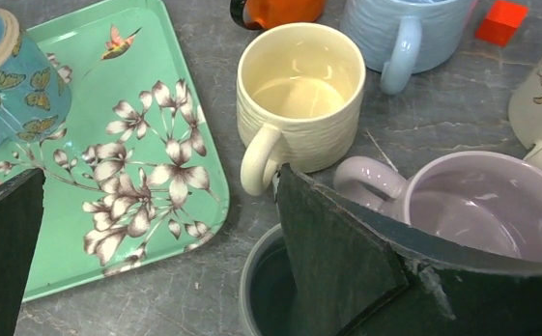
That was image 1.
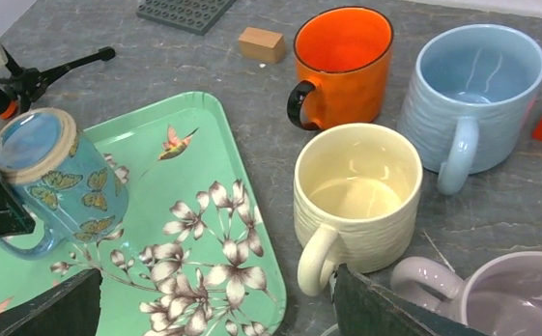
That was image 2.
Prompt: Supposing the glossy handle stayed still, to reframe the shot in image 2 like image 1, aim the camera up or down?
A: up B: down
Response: B

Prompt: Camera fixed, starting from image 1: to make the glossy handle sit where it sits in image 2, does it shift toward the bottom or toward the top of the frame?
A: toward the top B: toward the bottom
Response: B

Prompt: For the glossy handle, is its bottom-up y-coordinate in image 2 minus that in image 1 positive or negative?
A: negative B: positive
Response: A

